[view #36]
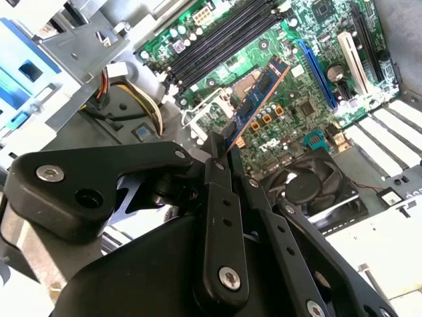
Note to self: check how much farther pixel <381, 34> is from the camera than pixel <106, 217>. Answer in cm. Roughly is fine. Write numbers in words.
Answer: Twenty-four centimetres
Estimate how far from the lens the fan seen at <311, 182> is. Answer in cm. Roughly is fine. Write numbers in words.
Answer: Thirty centimetres
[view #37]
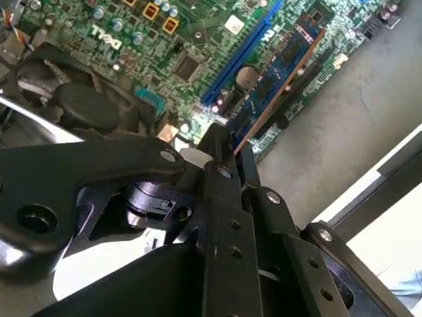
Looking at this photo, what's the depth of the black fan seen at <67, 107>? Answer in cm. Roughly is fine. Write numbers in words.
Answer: Twenty-three centimetres
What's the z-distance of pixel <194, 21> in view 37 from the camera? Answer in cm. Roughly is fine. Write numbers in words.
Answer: Thirty-one centimetres
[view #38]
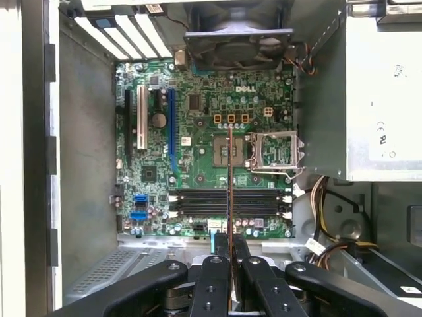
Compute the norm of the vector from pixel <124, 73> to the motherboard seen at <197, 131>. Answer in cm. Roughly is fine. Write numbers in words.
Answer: Thirteen centimetres
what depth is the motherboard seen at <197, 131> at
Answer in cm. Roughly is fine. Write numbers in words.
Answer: Thirty-six centimetres
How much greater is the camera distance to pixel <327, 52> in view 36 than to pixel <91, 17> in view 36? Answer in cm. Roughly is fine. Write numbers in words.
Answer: Six centimetres
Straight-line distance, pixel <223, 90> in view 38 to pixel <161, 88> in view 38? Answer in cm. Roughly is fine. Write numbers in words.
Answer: Nine centimetres
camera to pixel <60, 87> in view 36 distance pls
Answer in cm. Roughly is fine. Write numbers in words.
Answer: Eighteen centimetres
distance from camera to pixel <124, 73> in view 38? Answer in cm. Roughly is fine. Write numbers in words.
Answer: Thirty-six centimetres
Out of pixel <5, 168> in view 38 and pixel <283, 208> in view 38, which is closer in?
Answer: Pixel <283, 208> in view 38
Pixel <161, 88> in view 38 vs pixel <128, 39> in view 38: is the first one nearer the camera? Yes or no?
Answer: No
